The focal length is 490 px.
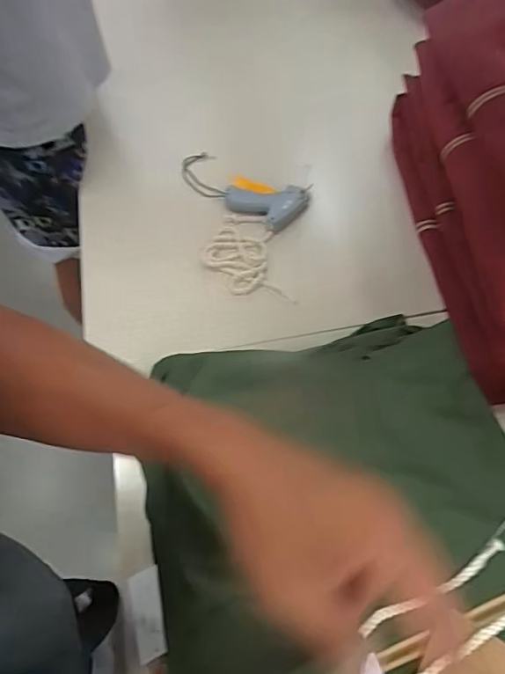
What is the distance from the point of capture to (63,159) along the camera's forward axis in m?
0.738

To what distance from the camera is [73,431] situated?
12.16 inches

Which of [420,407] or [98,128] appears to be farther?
[98,128]

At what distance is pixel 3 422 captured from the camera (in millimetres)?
335

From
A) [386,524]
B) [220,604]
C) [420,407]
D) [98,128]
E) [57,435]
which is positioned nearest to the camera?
[386,524]

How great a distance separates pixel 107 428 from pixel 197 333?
1.507 ft

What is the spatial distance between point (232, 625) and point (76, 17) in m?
0.734

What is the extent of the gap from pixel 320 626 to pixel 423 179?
0.619 m

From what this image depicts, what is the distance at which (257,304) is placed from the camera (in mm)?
690

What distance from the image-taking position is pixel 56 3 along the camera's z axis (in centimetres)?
62.2

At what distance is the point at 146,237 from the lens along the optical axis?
29.84 inches

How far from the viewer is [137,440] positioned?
0.904ft

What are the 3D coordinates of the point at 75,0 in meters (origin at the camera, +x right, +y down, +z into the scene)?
(-0.231, -0.438, 0.644)

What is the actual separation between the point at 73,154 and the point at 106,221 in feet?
0.352

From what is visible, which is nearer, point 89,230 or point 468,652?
point 468,652

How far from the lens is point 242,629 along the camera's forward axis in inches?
14.06

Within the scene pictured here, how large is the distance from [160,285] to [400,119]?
1.547 feet

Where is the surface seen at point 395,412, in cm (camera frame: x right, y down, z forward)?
(14.1, 7.4, 48.6)

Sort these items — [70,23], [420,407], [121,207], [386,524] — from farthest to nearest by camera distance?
[121,207] > [70,23] > [420,407] > [386,524]

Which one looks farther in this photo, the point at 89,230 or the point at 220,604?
the point at 89,230

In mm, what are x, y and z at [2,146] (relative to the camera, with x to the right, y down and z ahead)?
(-350, -266, 690)

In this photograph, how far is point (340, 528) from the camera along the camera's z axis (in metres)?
0.235

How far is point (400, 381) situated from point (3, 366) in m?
0.360
